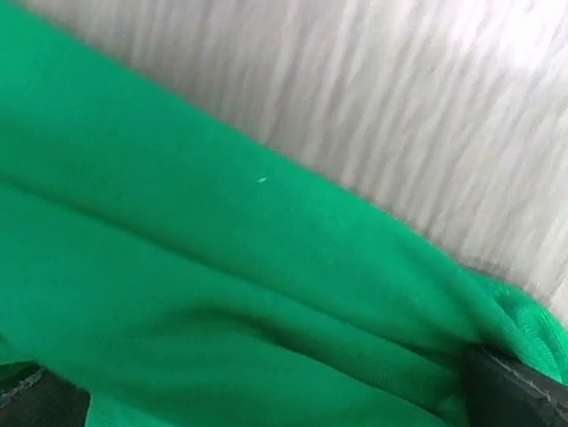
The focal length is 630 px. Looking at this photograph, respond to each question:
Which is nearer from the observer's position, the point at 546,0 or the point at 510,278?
the point at 546,0

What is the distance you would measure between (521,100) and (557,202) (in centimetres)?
2.4

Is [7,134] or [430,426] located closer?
[7,134]

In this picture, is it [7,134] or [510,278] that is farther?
[510,278]

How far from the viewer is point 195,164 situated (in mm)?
121

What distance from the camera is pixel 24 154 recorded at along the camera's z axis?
119 millimetres

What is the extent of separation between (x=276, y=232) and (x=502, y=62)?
0.055 meters

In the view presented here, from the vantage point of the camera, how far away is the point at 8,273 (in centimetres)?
12.3

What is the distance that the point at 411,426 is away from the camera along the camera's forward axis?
13.8 cm

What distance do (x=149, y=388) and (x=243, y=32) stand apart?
0.246 ft

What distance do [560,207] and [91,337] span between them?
0.103 metres

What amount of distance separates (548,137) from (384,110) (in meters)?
0.034

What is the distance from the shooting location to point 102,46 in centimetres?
12.4

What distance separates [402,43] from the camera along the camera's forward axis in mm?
123

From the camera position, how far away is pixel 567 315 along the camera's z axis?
0.143 metres

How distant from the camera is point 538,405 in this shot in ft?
0.337

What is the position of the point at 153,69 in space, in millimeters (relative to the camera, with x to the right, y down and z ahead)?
(-25, -28, 125)

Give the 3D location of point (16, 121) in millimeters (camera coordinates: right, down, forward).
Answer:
(-49, -17, 117)

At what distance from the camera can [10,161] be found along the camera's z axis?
0.120 metres

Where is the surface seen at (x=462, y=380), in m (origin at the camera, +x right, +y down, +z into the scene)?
(0.041, 0.038, 0.140)
